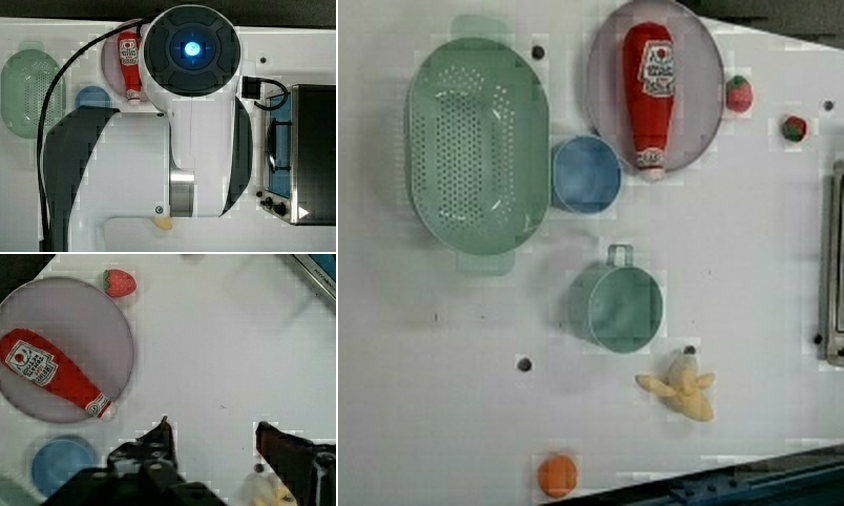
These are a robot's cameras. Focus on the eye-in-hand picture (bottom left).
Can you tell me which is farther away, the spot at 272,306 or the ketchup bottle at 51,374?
Of the spot at 272,306 and the ketchup bottle at 51,374, the more distant from the viewpoint is the spot at 272,306.

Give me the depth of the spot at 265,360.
The depth of the spot at 265,360 is 59.2 cm.

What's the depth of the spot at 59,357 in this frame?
The spot at 59,357 sits 51.7 cm from the camera.

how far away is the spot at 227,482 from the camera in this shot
The spot at 227,482 appears at a camera distance of 58.0 cm.

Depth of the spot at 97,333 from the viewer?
In this image, the depth of the spot at 97,333 is roughly 55.2 cm.

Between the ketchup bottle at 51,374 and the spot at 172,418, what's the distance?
The ketchup bottle at 51,374 and the spot at 172,418 are 21.8 cm apart.

